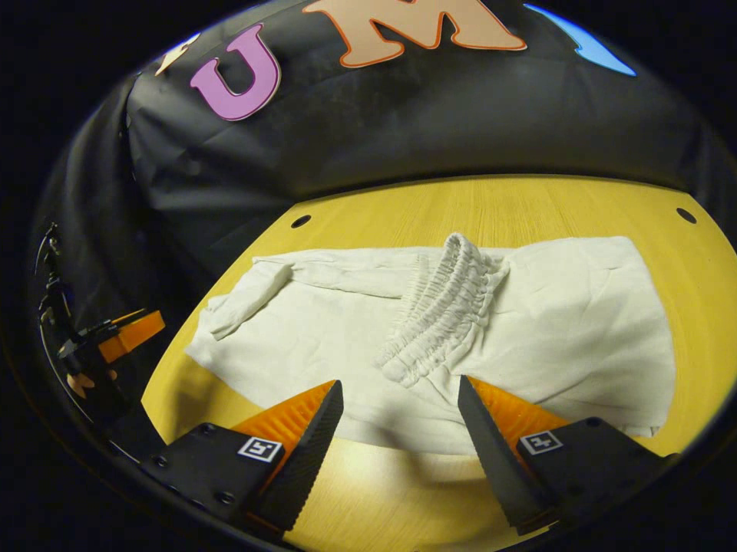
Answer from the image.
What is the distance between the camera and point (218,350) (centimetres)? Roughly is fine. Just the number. 32
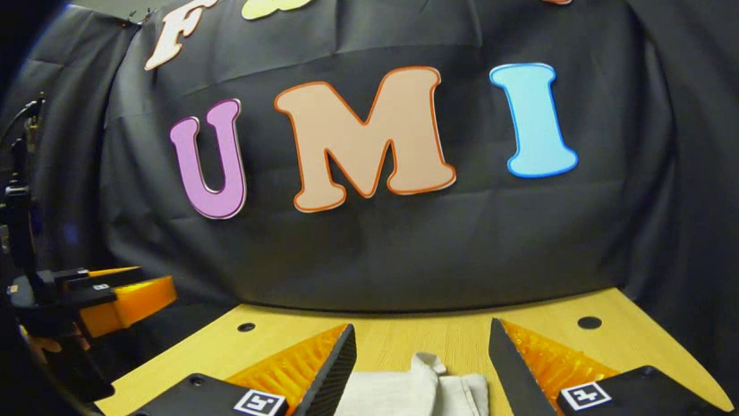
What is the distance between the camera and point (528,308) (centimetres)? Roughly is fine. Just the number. 57
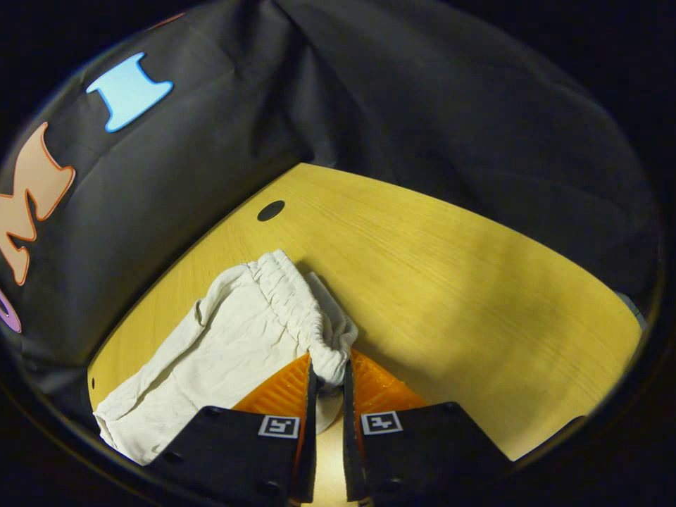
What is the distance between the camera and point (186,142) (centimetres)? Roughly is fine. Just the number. 33
